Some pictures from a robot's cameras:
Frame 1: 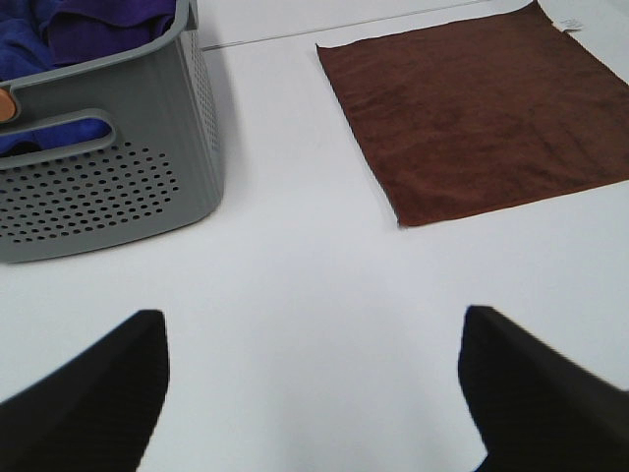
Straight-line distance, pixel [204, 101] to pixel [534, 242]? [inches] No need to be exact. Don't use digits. thirteen inches
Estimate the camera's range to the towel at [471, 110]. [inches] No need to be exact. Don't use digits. twenty-two inches
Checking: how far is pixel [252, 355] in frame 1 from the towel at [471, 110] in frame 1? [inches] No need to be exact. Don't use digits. fifteen inches
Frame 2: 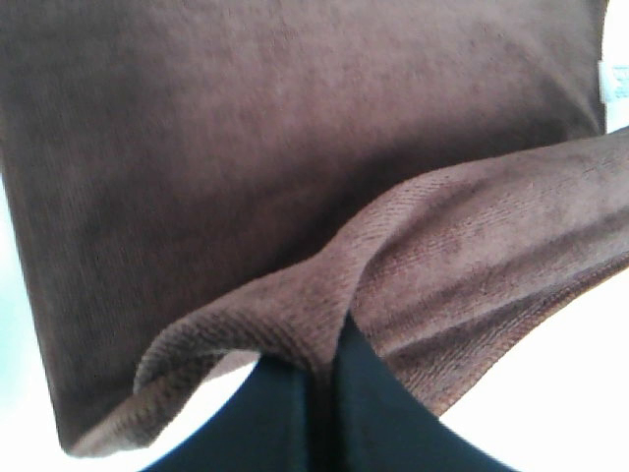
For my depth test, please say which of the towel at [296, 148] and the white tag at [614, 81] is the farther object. the white tag
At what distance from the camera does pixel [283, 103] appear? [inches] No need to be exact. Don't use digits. eight inches
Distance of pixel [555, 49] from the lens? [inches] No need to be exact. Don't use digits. eleven inches
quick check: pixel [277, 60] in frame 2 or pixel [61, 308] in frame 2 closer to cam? pixel [61, 308] in frame 2
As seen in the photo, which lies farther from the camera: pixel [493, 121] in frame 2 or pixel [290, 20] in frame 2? pixel [493, 121] in frame 2
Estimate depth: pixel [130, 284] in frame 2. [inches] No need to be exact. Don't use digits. seven inches
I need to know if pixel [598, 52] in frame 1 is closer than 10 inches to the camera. no
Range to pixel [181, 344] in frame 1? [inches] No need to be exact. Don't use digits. sixteen inches
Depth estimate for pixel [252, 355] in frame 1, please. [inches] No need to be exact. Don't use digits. fifteen inches
